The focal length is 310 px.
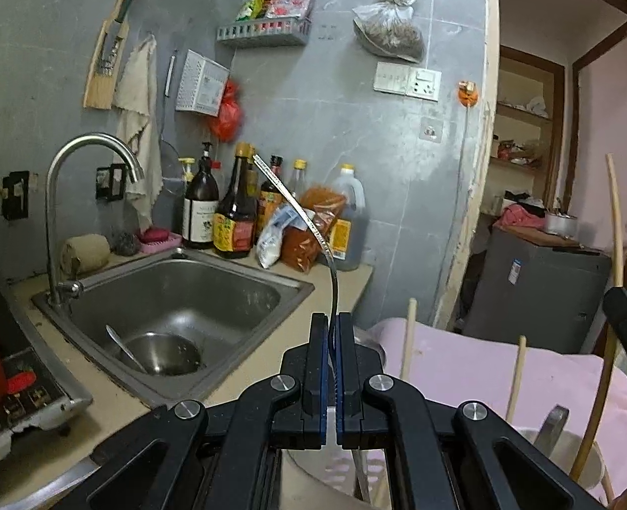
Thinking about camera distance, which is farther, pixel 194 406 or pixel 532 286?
pixel 532 286

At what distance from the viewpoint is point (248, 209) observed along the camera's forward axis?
2.305 ft

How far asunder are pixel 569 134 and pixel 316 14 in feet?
5.87

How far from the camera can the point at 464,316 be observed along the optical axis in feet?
5.27

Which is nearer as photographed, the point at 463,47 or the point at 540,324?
the point at 463,47

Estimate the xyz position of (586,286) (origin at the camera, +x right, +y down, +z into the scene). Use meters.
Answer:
(1.171, 0.154, 0.917)

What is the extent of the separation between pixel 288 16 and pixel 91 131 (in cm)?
56.3

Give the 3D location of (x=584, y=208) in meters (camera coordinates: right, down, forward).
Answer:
(1.521, -0.244, 1.196)

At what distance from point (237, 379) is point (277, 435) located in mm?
281

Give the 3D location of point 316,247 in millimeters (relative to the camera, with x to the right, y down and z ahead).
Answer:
(8, -18, 702)

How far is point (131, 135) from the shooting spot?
521 millimetres

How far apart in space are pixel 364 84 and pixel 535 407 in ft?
2.60

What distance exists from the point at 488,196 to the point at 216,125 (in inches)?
70.57

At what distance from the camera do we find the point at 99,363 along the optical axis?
0.28 meters

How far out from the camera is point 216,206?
701 millimetres

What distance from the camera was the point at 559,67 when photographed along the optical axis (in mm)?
1286

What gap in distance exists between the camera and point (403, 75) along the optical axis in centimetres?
66.2

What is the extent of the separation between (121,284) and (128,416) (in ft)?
1.17

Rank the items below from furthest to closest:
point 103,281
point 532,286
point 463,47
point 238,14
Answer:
point 532,286
point 238,14
point 463,47
point 103,281

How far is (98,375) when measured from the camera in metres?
0.26

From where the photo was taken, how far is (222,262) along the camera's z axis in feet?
2.20

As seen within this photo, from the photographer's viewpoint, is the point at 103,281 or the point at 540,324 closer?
the point at 103,281

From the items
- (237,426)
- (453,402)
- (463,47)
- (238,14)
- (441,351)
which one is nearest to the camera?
(237,426)
